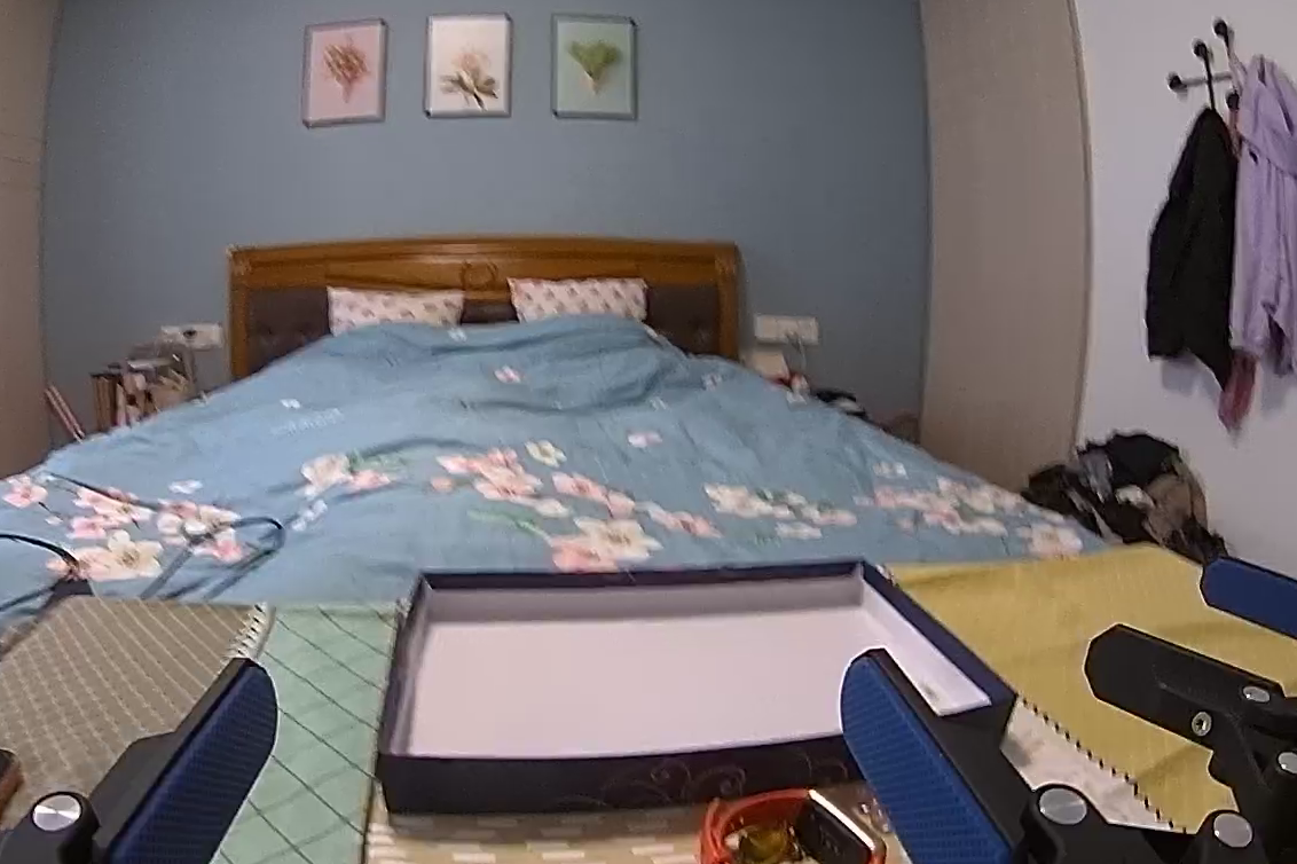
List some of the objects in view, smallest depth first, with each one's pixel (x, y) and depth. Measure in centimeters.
shallow dark blue box: [505, 692]; 35.7 cm
framed flower picture: [344, 68]; 220.2 cm
white patterned pillow: [348, 308]; 222.0 cm
framed flower picture: [468, 73]; 224.3 cm
white patterned pillow: [532, 299]; 225.4 cm
framed flower picture: [595, 67]; 226.5 cm

